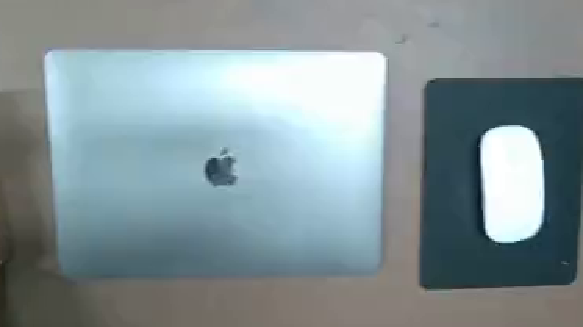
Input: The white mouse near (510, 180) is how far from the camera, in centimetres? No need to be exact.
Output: about 57 centimetres
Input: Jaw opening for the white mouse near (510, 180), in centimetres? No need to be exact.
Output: about 6 centimetres
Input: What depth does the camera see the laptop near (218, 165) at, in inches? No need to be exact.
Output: about 22 inches
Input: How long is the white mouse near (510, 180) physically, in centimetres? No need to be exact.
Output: about 11 centimetres
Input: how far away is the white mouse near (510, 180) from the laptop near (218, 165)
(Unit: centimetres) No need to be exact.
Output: about 27 centimetres
